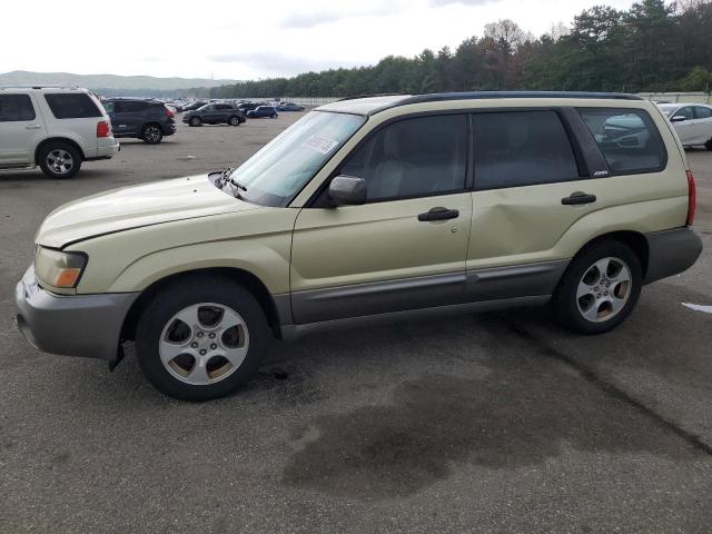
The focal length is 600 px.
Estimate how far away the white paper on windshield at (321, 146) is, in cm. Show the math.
Edges: (309, 138), (335, 149)
Actual span ≈ 18.1 cm
Apparent span = √((335 − 309)² + (149 − 138)²) = 28 px
Distance from the camera = focal length × actual span ÷ apparent span = 600 × 18.1 ÷ 28 = 387.9 cm
